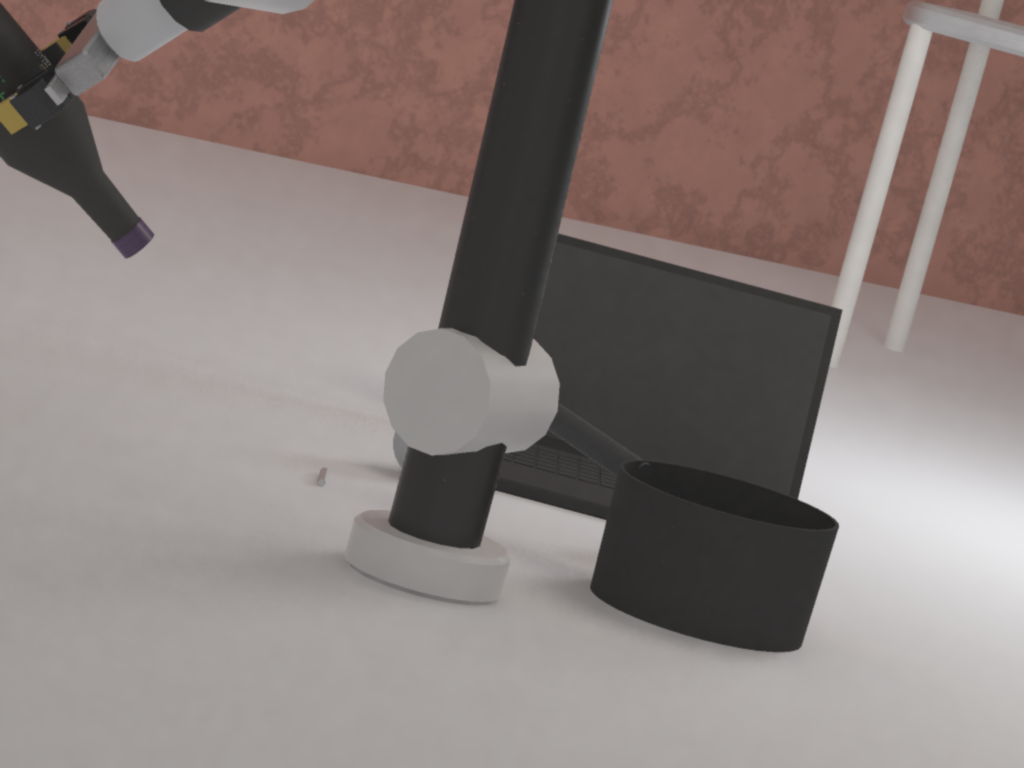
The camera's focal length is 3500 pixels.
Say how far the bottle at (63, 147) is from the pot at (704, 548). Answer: 1.9 feet
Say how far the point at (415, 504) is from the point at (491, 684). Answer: 0.8 feet
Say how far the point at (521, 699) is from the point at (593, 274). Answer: 3.3 feet
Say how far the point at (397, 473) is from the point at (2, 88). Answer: 1.6 feet
